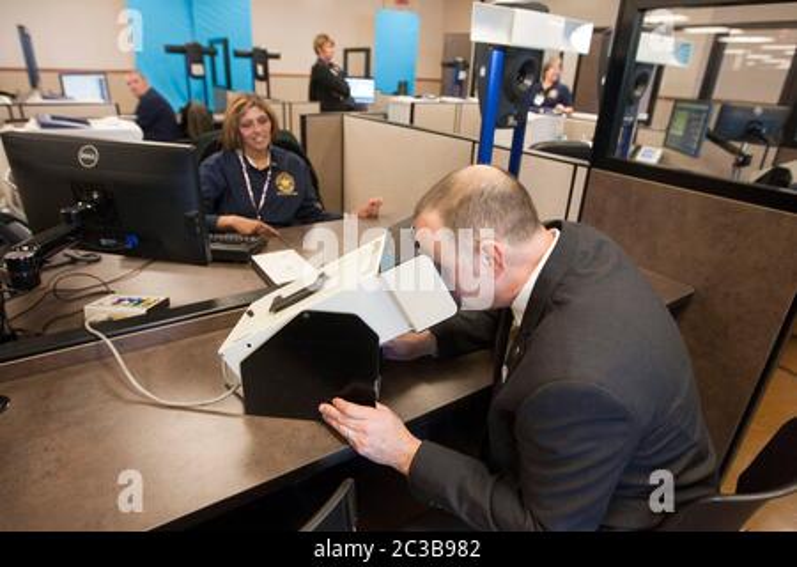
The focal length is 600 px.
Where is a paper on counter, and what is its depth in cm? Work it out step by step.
Position in the image: (284, 266)
Edge pixels: (252, 259), (316, 271)
Size in the image = √((316 − 252)² + (271 − 259)²) = 65 px
Actual size ≈ 19.6 cm
Depth = focal length × actual size ÷ size in the image = 600 × 19.6 ÷ 65 = 180.9 cm
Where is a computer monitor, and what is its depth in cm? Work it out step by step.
Position in the image: (751, 123)
Edge pixels: (714, 124), (785, 123)
Size in the image = √((785 − 714)² + (124 − 123)²) = 71 px
Actual size ≈ 38.0 cm
Depth = focal length × actual size ÷ size in the image = 600 × 38.0 ÷ 71 = 321.1 cm
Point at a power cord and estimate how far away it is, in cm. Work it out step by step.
Position in the image: (146, 390)
Edge pixels: (84, 325), (211, 404)
Size in the image = √((211 − 84)² + (404 − 325)²) = 150 px
Actual size ≈ 32.1 cm
Depth = focal length × actual size ÷ size in the image = 600 × 32.1 ÷ 150 = 128.4 cm
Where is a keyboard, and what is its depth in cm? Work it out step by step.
Position in the image: (234, 247)
Edge pixels: (211, 247), (264, 245)
Size in the image = √((264 − 211)² + (247 − 245)²) = 53 px
Actual size ≈ 16.6 cm
Depth = focal length × actual size ÷ size in the image = 600 × 16.6 ÷ 53 = 187.9 cm
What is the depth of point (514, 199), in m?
1.193
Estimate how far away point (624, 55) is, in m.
1.869
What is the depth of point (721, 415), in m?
1.877
